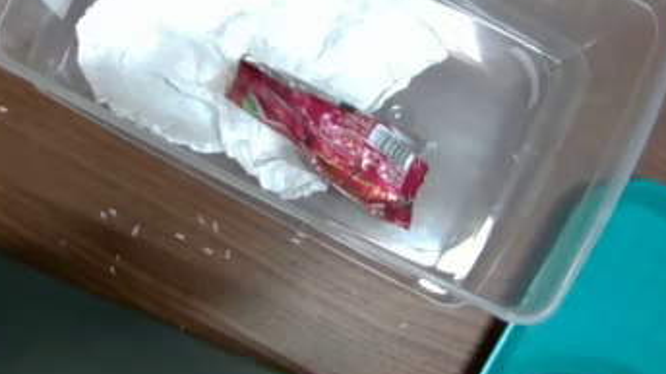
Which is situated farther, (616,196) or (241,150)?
(241,150)

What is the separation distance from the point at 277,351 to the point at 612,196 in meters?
0.212

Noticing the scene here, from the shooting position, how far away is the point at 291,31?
383 mm

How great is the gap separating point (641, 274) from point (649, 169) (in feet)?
0.227

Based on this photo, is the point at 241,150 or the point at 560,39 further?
the point at 560,39

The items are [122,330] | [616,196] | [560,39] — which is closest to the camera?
[616,196]

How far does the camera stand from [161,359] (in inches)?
15.13

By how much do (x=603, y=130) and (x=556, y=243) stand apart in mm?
71

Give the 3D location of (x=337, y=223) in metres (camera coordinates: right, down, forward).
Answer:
(0.002, 0.024, 0.405)

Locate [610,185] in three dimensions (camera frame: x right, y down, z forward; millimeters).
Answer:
(133, 0, 322)

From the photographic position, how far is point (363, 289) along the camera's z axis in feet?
1.340

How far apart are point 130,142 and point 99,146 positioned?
2.0 cm

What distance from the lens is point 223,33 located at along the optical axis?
380 millimetres

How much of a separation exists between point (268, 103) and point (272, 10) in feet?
0.193

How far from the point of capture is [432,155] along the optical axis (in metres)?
0.419

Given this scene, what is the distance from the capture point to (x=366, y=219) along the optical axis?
40.8cm

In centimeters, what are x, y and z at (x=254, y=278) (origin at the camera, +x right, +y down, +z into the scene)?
(-5.1, 5.8, 39.9)

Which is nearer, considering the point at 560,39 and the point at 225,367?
the point at 225,367

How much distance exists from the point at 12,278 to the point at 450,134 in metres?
0.294

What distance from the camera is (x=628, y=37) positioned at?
0.364 m

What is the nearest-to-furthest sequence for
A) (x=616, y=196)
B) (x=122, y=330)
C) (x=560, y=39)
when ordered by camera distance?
(x=616, y=196) < (x=122, y=330) < (x=560, y=39)

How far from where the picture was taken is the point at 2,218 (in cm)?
37.9

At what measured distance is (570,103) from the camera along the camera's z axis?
0.422m
